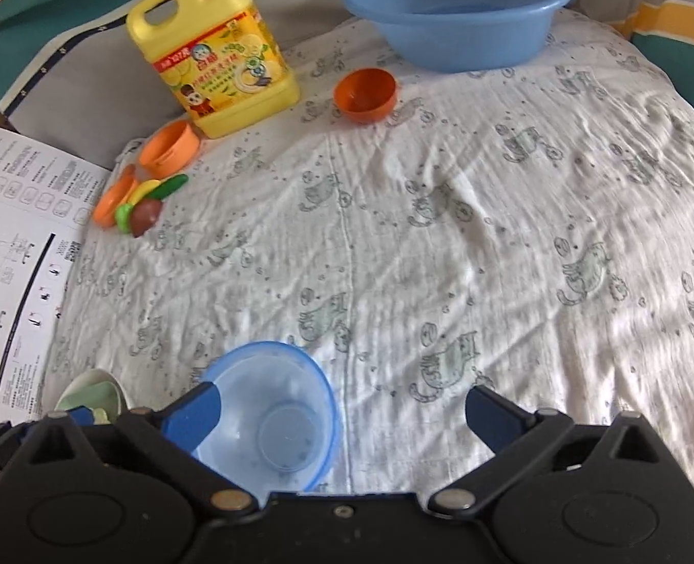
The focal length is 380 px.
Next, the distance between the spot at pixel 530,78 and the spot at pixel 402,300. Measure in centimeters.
29.1 centimeters
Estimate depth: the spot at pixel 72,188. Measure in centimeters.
60.2 centimeters
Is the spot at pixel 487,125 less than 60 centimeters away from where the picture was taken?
yes
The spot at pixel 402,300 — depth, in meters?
0.261 meters
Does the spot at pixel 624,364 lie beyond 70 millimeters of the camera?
yes
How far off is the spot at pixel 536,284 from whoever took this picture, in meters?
0.229 meters
